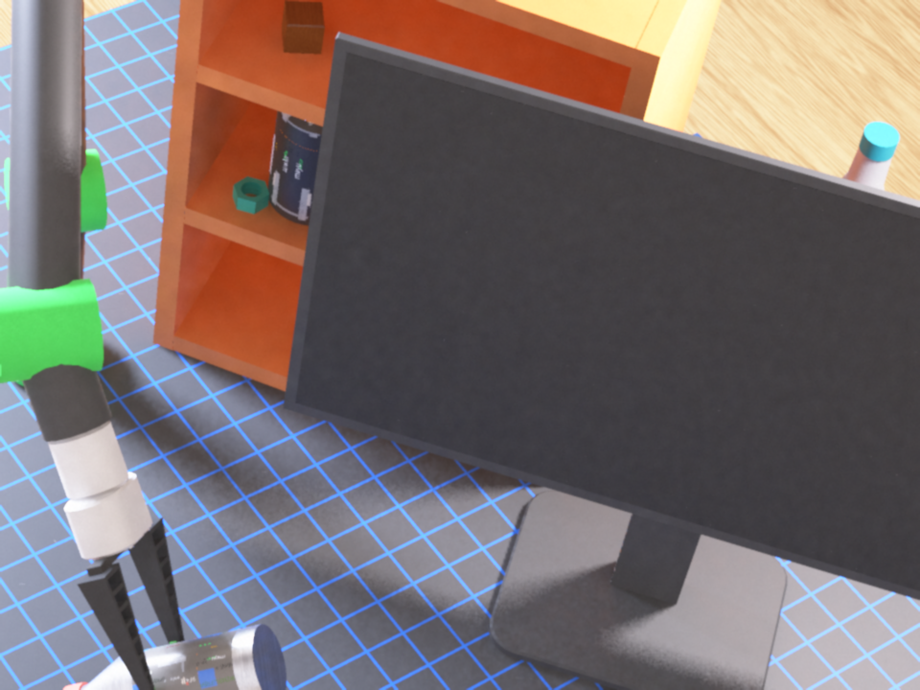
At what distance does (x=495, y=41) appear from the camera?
195.2 cm

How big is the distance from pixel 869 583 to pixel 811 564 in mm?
46

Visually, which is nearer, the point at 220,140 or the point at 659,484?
the point at 659,484

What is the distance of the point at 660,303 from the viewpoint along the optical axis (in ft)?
5.79

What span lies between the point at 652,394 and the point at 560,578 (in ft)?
0.80

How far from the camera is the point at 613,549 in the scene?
2.04 m

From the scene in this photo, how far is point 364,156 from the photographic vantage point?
1.74m

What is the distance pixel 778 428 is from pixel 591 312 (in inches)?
6.44

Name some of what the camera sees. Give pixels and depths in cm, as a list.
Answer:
- monitor (618, 357): 181.5 cm
- block (303, 27): 189.0 cm

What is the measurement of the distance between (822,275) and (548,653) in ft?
1.39

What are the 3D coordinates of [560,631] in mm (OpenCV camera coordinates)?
(78, 224, 1979)

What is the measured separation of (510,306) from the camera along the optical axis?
71.11 inches

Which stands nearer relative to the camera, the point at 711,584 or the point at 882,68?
the point at 711,584

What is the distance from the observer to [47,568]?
1961 millimetres

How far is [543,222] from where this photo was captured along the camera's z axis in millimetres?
1739

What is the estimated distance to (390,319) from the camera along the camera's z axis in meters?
1.85

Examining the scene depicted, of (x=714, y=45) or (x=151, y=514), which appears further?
(x=714, y=45)

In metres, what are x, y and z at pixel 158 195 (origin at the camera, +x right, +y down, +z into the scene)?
(-0.268, -0.132, 2.244)
